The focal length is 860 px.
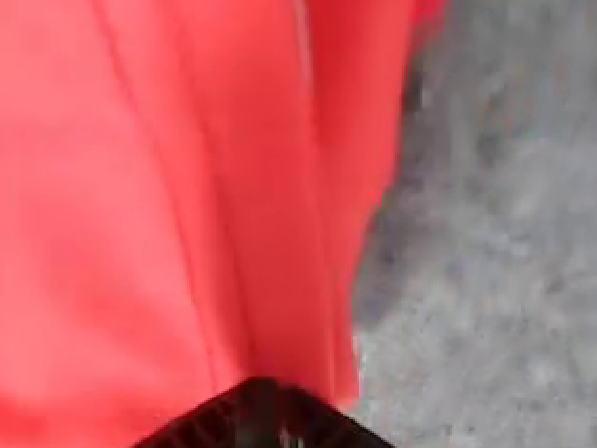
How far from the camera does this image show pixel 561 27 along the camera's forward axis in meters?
0.116

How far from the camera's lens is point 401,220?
0.137 m

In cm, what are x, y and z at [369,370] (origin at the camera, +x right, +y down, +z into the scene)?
(1.3, 2.7, 15.8)

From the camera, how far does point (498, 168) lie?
0.130 metres

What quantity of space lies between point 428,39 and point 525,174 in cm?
2.7

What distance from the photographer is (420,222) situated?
137 millimetres

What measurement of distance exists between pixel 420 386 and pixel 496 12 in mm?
74

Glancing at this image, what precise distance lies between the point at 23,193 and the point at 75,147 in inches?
0.51

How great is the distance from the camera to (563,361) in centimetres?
15.3

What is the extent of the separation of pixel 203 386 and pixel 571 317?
0.215 ft

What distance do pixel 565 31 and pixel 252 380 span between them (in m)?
0.069

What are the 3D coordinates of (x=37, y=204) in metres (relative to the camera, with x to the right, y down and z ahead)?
(-0.041, -0.003, 0.138)

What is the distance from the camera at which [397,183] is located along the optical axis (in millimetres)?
133

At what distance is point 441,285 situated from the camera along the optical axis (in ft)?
0.475

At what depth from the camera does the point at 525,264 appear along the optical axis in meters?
0.140

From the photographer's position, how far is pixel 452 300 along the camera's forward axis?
14.6cm

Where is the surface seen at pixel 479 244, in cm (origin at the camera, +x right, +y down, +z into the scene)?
(3.0, 0.3, 13.9)
